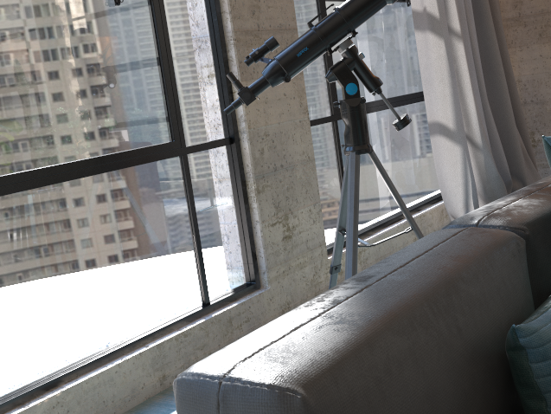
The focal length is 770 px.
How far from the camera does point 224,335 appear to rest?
304cm

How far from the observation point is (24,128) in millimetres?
2423

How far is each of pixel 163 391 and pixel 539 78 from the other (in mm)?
3608

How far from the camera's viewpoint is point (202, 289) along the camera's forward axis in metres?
3.04

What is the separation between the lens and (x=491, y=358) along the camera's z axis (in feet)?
3.99

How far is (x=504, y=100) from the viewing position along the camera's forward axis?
15.3ft

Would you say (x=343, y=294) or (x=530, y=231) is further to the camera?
(x=530, y=231)

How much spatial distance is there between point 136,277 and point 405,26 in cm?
246

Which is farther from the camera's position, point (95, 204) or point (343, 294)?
point (95, 204)

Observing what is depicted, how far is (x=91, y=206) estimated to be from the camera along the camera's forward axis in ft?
8.61

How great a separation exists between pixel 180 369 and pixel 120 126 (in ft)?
2.97

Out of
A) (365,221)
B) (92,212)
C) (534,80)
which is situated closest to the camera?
(92,212)

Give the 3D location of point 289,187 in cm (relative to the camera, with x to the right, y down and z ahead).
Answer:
(6, -9, 339)

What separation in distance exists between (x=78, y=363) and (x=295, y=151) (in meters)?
1.36

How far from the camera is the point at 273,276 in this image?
3294mm

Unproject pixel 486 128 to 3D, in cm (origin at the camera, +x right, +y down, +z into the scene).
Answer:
(127, -47, 454)

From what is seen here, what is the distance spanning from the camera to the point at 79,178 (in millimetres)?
2586

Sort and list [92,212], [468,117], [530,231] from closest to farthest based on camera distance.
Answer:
[530,231]
[92,212]
[468,117]

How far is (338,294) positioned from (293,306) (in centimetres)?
225

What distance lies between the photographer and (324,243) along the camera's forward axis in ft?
11.8

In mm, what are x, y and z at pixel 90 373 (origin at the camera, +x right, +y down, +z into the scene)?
(-601, 541, 2561)

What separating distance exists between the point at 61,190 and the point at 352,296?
1.60 metres

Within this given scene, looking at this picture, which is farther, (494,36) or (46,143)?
(494,36)
